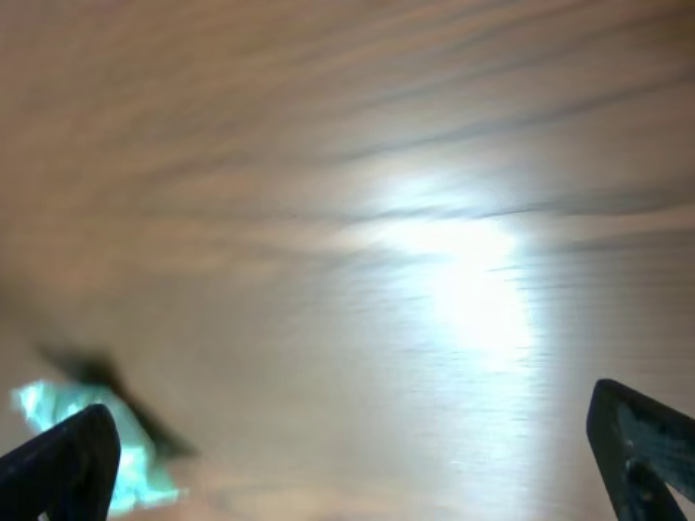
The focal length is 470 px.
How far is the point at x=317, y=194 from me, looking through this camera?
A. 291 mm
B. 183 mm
B. 183 mm
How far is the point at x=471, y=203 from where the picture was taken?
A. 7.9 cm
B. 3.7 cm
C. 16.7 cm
C. 16.7 cm
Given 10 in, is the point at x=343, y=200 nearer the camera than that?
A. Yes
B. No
A. Yes
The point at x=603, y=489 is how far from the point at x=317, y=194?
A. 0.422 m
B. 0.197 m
B. 0.197 m
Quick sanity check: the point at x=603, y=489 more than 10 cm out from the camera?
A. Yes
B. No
A. Yes
